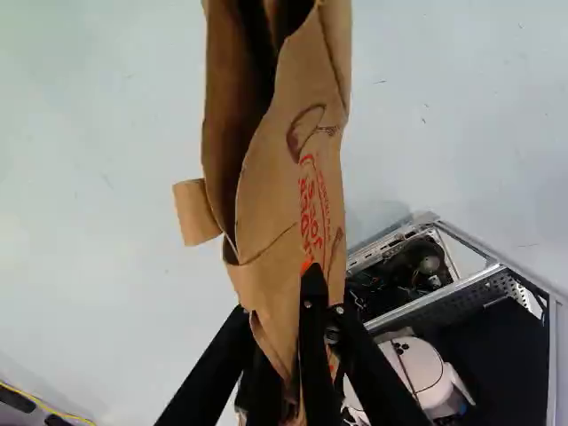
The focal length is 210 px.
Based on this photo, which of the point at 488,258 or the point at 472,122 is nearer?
the point at 488,258

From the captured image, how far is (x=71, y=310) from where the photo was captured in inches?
32.17

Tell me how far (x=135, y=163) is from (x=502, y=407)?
0.935 meters

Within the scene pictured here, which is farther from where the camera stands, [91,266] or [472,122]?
[91,266]

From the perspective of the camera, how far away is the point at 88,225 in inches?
27.01

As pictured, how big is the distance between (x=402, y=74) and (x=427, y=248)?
1.506ft

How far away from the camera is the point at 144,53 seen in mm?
519

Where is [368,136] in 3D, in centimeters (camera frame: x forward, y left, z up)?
(59.1, -21.2, 23.7)

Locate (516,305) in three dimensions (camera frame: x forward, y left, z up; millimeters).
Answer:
(353, -387, -147)

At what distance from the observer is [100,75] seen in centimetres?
53.5

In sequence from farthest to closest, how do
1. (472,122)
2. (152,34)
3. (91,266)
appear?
(91,266) → (472,122) → (152,34)

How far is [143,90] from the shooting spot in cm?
54.8

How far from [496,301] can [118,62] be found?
39.11 inches

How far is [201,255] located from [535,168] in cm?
108.6

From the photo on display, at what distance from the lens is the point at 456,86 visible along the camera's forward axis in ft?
1.784

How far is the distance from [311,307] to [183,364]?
110.1 centimetres

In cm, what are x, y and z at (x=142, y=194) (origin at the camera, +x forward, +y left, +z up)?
(64.9, 46.3, 8.1)

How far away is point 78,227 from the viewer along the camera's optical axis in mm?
688

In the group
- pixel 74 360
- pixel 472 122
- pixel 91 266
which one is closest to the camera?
pixel 472 122

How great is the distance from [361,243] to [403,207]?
0.563 ft

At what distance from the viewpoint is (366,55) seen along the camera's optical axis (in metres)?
0.524

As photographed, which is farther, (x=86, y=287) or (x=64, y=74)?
(x=86, y=287)

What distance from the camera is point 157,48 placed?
516 millimetres
